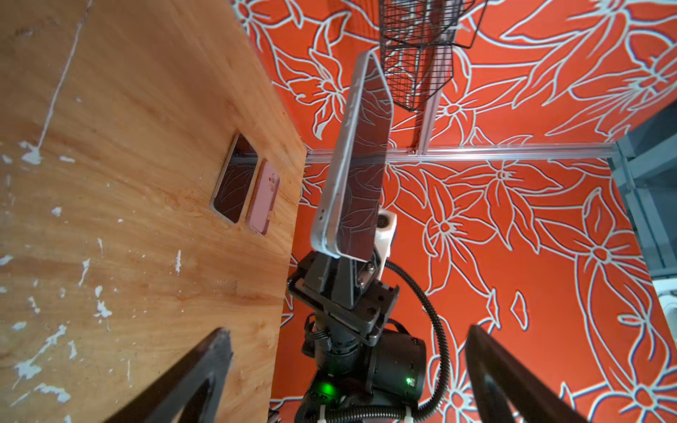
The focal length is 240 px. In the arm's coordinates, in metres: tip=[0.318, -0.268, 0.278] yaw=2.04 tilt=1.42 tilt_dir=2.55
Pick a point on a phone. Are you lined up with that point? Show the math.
Phone: at (344, 224)
Spot straight below the gripper: (342, 340)
Offset right in the image ≈ 0.064 m
Offset up in the image ≈ 0.039 m
Image right, in the arm's axes = (cos(yaw), sin(yaw)) = (cos(2.04), sin(2.04)) = (-0.452, 0.892)
Image up, in the arm's axes = (-sin(yaw), cos(yaw)) = (-0.892, -0.452)
Move = offset right × image right + offset up × image up = 0.064 × (-0.452, 0.892) + 0.039 × (-0.892, -0.452) = (-0.064, 0.039) m
Target = tip + move = (0.318, -0.268) + (-0.064, 0.039) = (0.254, -0.229) m
Length of the move = √((-0.064)² + 0.039²) = 0.075 m
Lined up (within 0.02 m)? 0.075 ≥ 0.02, so no
